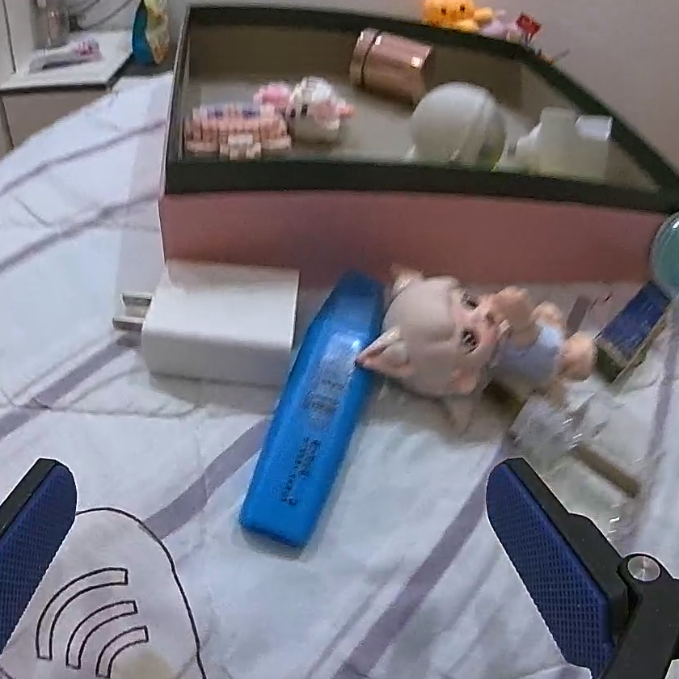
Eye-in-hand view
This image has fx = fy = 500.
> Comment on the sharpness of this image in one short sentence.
The image is somewhat soft and grainy, with little fine detail.
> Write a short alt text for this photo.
Robot gripper over small items on a bed
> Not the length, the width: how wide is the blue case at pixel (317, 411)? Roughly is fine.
26mm
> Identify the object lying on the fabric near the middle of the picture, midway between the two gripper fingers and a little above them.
It is a slim blue plastic object with dark printing on it, possibly a utility knife or a highlighter.
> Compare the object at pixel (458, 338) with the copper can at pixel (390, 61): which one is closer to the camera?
the object at pixel (458, 338)
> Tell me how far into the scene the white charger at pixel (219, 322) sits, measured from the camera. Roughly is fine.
161mm
